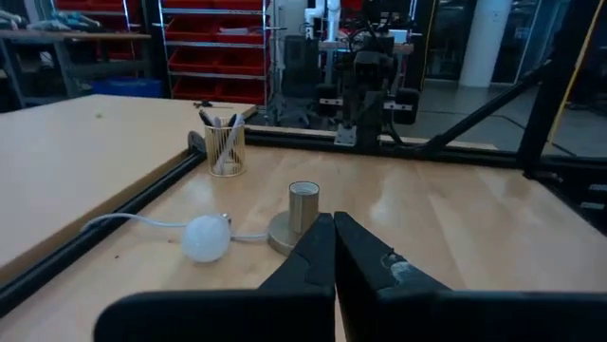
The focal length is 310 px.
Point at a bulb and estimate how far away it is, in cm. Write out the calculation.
Location: (205, 238)
Edges: (182, 238), (229, 238)
Apparent size = 229 − 182 = 47 px
Real size ≈ 5.8 cm
Distance = focal length × real size / apparent size = 310 × 5.8 / 47 = 38.3 cm
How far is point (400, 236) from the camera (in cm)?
46.1
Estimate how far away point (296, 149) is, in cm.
78.0
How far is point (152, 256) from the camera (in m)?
0.399
